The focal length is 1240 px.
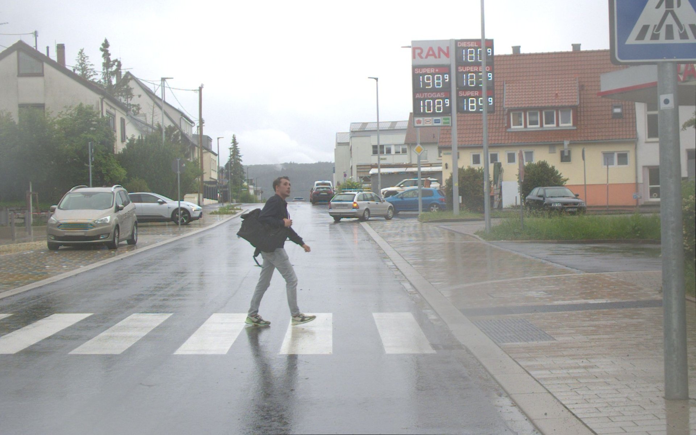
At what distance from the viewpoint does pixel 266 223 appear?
45.9 feet

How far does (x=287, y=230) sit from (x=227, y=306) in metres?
2.71

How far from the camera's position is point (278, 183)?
46.7ft

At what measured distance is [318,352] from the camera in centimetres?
1196

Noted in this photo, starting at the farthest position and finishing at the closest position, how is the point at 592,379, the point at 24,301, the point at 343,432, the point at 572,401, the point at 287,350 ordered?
the point at 24,301 > the point at 287,350 > the point at 592,379 > the point at 572,401 > the point at 343,432

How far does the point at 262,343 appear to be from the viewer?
14.2 metres

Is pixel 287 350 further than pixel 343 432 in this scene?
Yes

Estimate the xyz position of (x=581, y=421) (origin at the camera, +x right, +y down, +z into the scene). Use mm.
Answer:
(1541, 1350, 8103)

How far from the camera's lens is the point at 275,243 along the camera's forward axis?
550 inches

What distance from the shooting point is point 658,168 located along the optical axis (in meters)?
74.0

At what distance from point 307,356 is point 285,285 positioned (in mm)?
2363

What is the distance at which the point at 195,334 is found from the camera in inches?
524

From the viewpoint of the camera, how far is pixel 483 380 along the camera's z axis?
1004 centimetres

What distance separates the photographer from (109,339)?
42.2 ft

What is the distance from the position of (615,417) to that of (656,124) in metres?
68.0

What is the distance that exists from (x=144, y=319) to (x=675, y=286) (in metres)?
7.27

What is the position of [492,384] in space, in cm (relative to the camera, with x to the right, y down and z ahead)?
(116, 135, 988)

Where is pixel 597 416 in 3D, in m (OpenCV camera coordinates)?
(1.71, 1.37, 8.45)

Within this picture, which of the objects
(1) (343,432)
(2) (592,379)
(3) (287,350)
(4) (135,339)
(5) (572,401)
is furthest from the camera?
(3) (287,350)

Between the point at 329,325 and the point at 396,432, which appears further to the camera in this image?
the point at 329,325

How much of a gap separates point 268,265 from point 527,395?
5.67 m

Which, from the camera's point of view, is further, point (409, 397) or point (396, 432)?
point (409, 397)

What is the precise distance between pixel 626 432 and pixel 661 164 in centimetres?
6815
